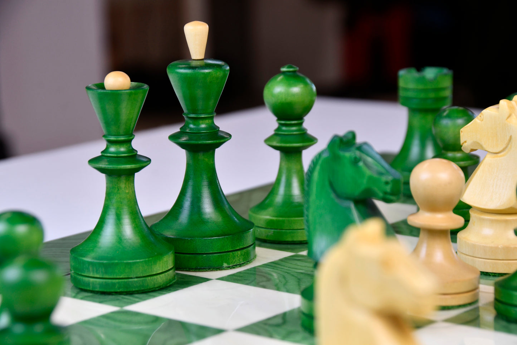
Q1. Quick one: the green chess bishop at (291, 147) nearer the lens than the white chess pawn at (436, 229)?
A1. no

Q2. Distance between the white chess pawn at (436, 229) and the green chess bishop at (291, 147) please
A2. 9.6 centimeters

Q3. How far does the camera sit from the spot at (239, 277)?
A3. 42.1 centimeters

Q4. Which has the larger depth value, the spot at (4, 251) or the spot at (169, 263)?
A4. the spot at (169, 263)

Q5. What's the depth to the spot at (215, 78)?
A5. 42.8 centimeters

